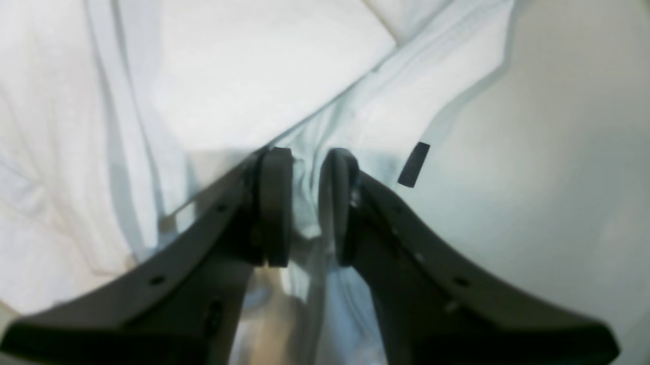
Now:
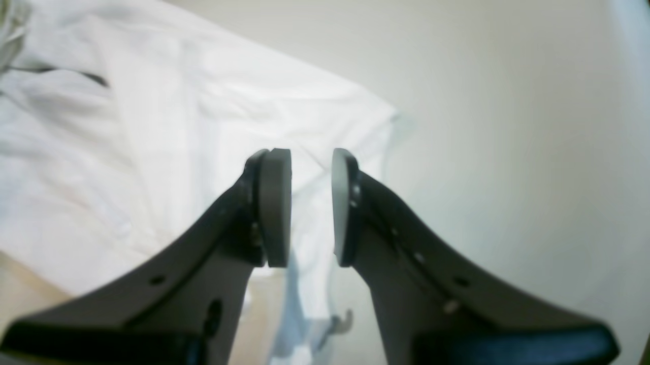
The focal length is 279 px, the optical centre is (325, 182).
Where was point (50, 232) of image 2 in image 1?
out of view
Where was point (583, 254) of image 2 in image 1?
out of view
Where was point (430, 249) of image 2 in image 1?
on the gripper
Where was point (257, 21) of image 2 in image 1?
out of view
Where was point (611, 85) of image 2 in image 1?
out of view
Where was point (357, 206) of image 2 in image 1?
on the gripper
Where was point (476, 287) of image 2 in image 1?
on the gripper
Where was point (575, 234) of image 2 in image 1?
out of view
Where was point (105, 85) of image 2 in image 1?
out of view
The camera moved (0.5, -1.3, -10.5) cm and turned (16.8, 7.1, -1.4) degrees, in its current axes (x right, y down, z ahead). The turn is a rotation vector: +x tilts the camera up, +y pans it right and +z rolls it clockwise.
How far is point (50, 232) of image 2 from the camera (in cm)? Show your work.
Same point in image 1: out of view, so can't triangulate
Estimated depth ~ 19.0 cm
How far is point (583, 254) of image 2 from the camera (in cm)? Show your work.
Same point in image 1: out of view, so can't triangulate
Estimated depth ~ 29.9 cm
